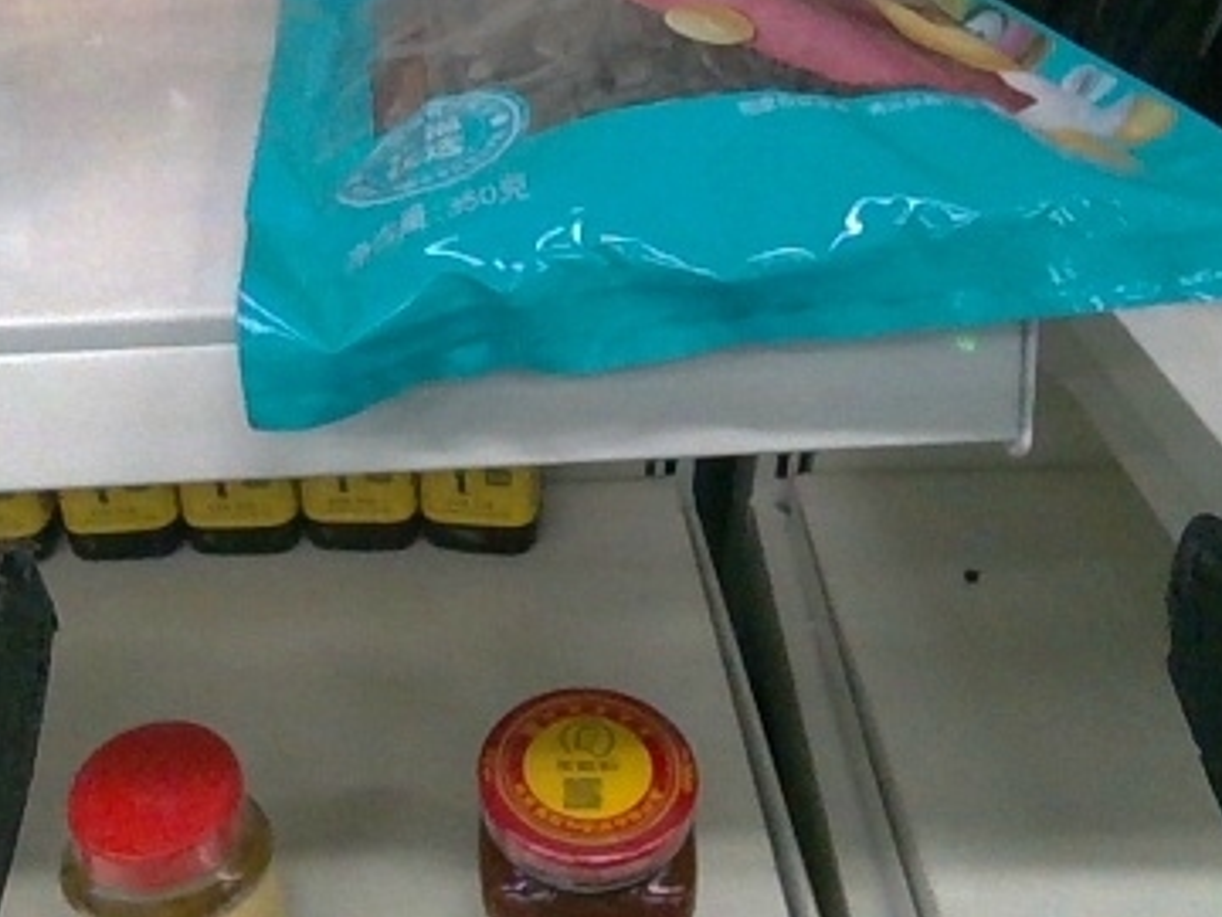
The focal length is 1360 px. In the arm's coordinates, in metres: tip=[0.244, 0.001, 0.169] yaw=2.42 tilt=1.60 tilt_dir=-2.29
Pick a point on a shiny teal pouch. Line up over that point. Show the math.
Shiny teal pouch: at (721, 117)
Where the gripper would land: below the picture
Offset right in the picture ≈ 0.042 m
Offset up in the picture ≈ 0.175 m
Picture right, in the arm's axes = (cos(yaw), sin(yaw)) = (cos(2.42), sin(2.42)) = (-0.751, 0.661)
Picture up, in the arm's axes = (-sin(yaw), cos(yaw)) = (-0.661, -0.751)
Move = offset right × picture right + offset up × picture up = 0.042 × (-0.751, 0.661) + 0.175 × (-0.661, -0.751) = (-0.147, -0.104) m
Goal = tip + move = (0.244, 0.001) + (-0.147, -0.104) = (0.097, -0.103) m
Length of the move = √((-0.147)² + (-0.104)²) = 0.180 m
Lined up before the move (within 0.02 m)? 0.180 ≥ 0.02, so no
